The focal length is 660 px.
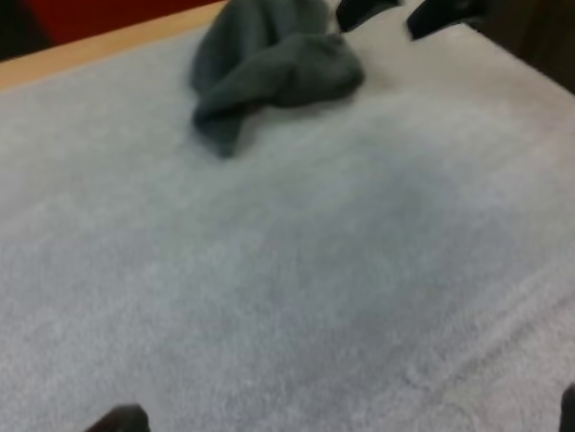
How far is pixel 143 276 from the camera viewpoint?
1.459 feet

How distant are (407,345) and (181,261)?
0.164 metres

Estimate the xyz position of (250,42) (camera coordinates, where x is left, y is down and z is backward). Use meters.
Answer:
(0.031, -0.149, -0.577)

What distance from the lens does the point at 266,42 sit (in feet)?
1.925

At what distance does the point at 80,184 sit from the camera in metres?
0.490

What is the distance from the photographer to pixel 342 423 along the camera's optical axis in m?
0.394

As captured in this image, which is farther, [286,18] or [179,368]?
[286,18]

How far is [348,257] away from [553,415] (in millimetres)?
172

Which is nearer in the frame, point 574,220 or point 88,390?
point 88,390

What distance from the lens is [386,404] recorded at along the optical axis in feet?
1.332

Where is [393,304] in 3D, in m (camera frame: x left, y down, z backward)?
(-0.074, 0.062, -0.456)

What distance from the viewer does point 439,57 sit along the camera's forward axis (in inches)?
25.85

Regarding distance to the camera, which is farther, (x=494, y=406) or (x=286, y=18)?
(x=286, y=18)

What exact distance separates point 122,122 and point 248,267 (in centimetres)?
17.0

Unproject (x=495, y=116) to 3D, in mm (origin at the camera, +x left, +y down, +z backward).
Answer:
(-192, -92, -608)

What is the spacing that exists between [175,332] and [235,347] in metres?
0.039

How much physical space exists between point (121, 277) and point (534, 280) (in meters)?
0.297

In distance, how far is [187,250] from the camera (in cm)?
46.3

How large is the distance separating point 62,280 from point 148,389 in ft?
0.317

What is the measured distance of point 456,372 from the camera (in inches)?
16.80

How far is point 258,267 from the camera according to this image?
0.461m
